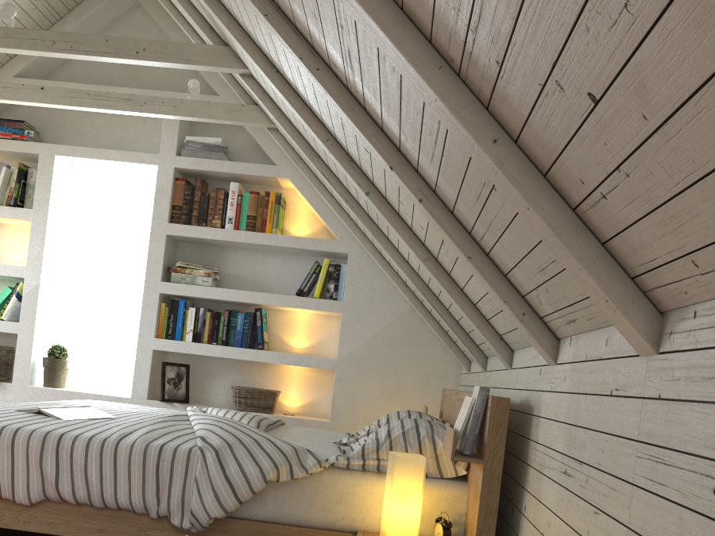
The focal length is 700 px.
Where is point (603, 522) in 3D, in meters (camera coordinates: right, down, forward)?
(0.39, 0.40, 1.05)

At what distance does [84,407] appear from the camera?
2494 millimetres

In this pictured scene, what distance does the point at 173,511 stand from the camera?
1.91 metres

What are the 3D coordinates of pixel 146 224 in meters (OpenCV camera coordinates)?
(-1.30, -0.26, 4.40)

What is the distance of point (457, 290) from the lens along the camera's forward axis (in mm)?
2174

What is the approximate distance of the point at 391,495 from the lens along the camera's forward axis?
70.1 inches

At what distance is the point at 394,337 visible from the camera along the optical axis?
151 inches

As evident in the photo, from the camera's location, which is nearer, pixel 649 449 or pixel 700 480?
pixel 700 480

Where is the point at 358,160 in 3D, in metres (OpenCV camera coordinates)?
(0.00, -0.32, 2.17)

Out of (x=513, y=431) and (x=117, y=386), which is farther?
(x=117, y=386)

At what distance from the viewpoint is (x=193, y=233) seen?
3996 millimetres

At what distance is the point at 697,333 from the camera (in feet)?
2.71

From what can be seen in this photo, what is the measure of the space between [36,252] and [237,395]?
1.42 meters

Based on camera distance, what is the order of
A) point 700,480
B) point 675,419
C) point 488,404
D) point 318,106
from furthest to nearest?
point 318,106 > point 488,404 > point 675,419 > point 700,480

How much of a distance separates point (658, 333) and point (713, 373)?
18 centimetres

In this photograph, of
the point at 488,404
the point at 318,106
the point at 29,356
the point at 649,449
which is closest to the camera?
the point at 649,449

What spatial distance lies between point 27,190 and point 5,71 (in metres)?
0.69

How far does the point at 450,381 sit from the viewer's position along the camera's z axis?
3783 mm

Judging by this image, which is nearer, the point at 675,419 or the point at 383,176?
the point at 675,419

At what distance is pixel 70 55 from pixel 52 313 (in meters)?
1.74

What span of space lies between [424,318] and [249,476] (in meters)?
1.65

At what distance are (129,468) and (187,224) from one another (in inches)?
88.6

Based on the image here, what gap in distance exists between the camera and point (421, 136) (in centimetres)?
141
